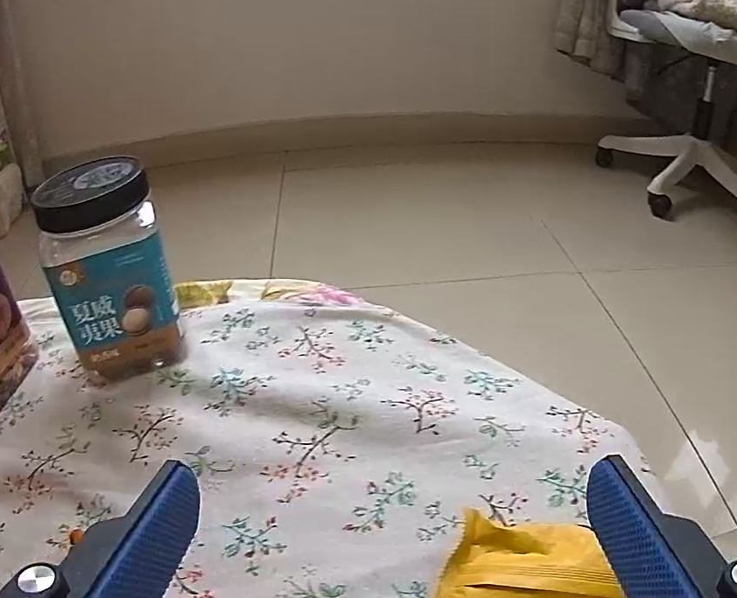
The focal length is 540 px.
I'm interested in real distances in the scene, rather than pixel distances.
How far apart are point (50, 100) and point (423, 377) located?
5.020 ft

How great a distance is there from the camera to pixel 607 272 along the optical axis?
995 millimetres

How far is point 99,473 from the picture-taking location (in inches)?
12.88

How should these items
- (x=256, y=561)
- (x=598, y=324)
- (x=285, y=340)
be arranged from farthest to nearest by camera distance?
(x=598, y=324), (x=285, y=340), (x=256, y=561)

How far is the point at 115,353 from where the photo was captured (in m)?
0.390

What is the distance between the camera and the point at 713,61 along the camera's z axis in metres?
1.128

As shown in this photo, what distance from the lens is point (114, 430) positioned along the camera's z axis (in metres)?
0.357

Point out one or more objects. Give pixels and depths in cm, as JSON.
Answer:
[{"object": "tabletop", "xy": [318, 375], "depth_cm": 40.5}]

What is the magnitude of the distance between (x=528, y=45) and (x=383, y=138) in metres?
0.527

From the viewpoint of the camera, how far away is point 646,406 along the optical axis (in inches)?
27.75

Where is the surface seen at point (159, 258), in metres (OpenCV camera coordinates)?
(-0.154, -0.031, 0.376)

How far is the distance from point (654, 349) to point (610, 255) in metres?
0.301

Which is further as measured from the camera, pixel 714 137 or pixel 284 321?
pixel 714 137

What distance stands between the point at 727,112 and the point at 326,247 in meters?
1.379

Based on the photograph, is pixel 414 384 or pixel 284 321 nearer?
pixel 414 384

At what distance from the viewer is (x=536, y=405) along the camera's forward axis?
1.275 feet

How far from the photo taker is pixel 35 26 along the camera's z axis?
3.949ft

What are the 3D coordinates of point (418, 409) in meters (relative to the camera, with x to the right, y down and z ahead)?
(0.035, 0.077, 0.368)
